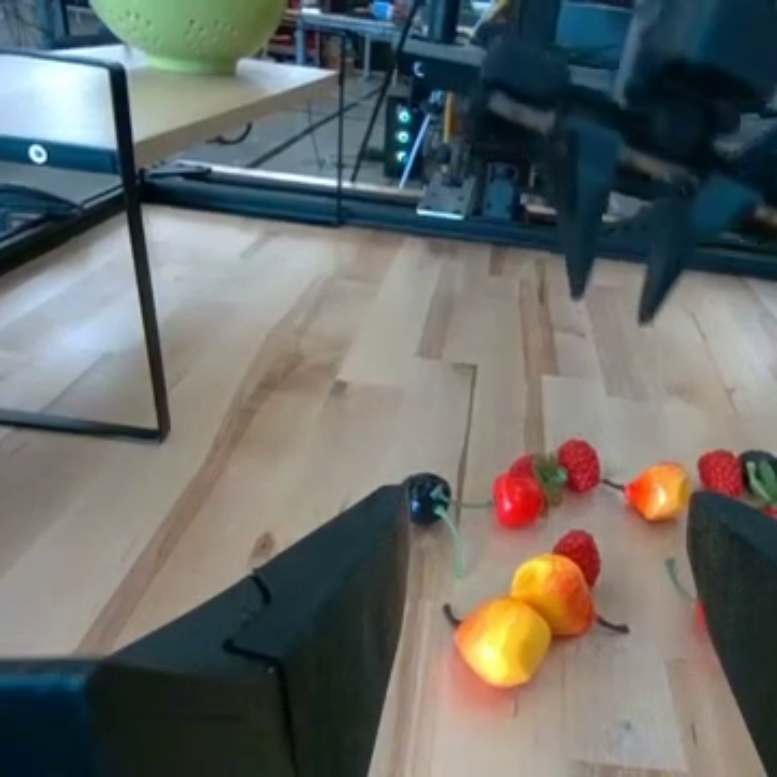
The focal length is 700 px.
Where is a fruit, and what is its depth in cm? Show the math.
Location: (525, 616)
Edge pixels: (474, 611), (535, 672)
Size in the image = sqrt((535 - 474)^2 + (672 - 611)^2) = 86 px
Physical size: about 3.1 cm
Distance from the camera = focal length * physical size / size in the image = 700 * 3.1 / 86 = 25.2 cm
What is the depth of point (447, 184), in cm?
76.0
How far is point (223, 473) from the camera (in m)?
0.351
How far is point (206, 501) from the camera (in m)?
0.332
